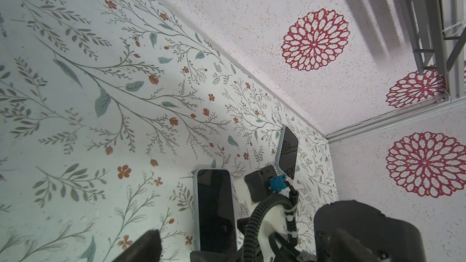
L/R of the phone at pixel <213, 184> w.r.t. gripper	left
the phone at pixel <213, 184> forward offset from the jaw tips along the approach axis (centimetres)	18.9
